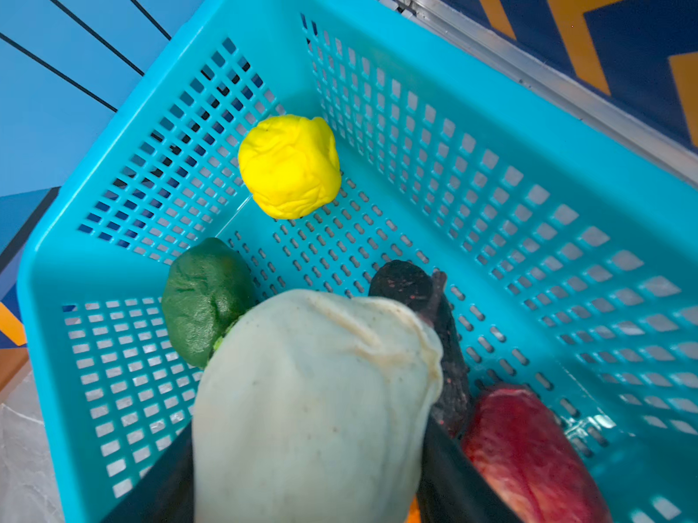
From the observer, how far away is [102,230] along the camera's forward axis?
199mm

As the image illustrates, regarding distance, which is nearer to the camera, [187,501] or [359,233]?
[187,501]

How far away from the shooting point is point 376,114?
0.165 meters

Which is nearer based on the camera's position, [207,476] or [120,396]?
[207,476]

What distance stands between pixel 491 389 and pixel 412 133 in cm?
13.3

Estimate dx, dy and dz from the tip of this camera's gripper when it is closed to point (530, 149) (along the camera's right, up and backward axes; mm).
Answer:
(70, 83, -8)

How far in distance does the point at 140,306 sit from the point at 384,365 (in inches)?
9.02

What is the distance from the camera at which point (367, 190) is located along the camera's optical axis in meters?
0.226

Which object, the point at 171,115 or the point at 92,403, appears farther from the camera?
the point at 171,115

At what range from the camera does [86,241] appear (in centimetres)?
19.6

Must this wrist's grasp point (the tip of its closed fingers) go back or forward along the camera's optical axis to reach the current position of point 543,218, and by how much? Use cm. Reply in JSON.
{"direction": "forward", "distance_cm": 2.6}

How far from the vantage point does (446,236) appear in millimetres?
196

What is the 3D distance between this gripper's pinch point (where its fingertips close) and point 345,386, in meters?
0.034

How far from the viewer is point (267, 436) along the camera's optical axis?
6.3 cm

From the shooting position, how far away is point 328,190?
7.85 inches

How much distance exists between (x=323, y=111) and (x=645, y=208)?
0.191 m

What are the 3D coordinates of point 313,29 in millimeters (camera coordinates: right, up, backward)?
(-20, 118, -157)

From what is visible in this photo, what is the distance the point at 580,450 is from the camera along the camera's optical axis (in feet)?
0.560

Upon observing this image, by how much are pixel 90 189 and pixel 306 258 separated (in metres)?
0.156

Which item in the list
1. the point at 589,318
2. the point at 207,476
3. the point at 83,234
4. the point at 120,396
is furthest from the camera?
the point at 83,234

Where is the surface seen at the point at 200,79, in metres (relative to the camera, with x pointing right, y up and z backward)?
(-0.096, 0.110, -0.177)

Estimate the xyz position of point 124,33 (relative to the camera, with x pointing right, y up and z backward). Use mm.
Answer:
(-166, 157, -194)

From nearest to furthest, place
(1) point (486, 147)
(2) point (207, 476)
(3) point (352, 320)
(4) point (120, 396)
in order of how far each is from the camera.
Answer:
1. (2) point (207, 476)
2. (3) point (352, 320)
3. (1) point (486, 147)
4. (4) point (120, 396)

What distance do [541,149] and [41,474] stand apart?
49.4cm

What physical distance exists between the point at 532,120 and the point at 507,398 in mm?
125

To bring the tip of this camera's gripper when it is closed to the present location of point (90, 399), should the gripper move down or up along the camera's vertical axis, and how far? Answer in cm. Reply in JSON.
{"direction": "down", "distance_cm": 2.8}

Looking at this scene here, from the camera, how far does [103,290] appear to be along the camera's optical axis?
0.677ft
